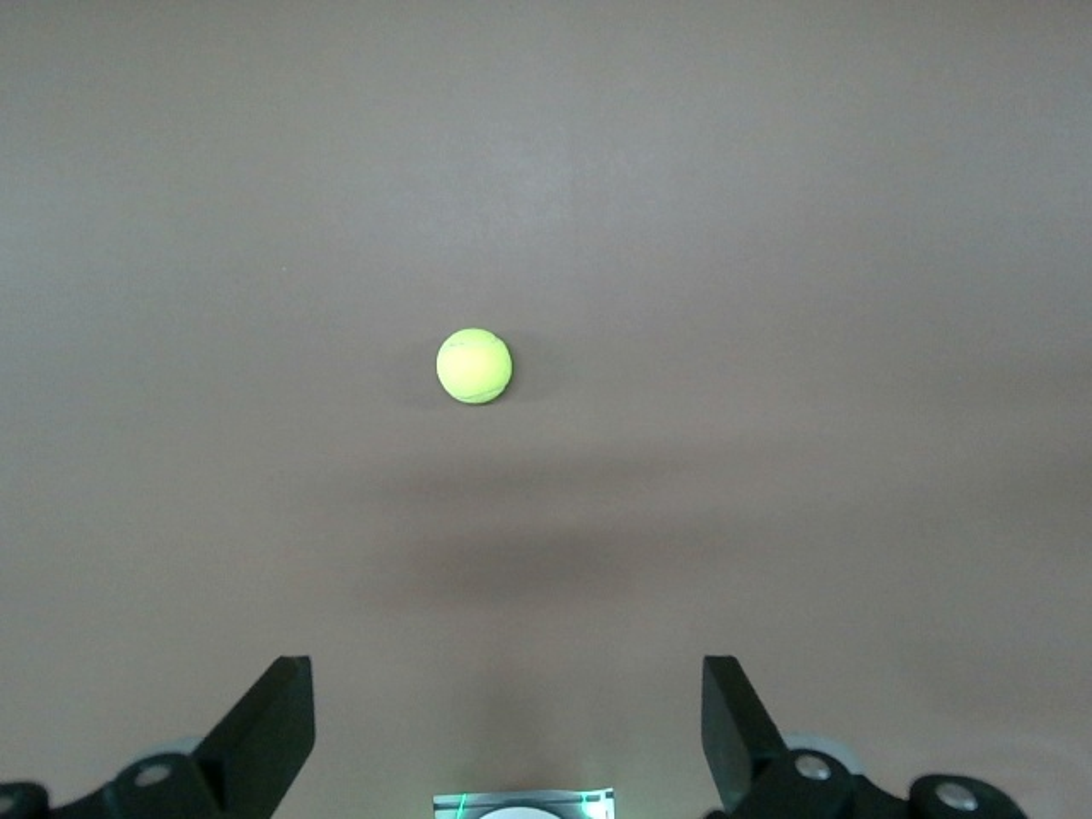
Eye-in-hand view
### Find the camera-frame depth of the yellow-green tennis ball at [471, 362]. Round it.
58 cm.

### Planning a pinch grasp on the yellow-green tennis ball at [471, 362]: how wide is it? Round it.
6 cm.

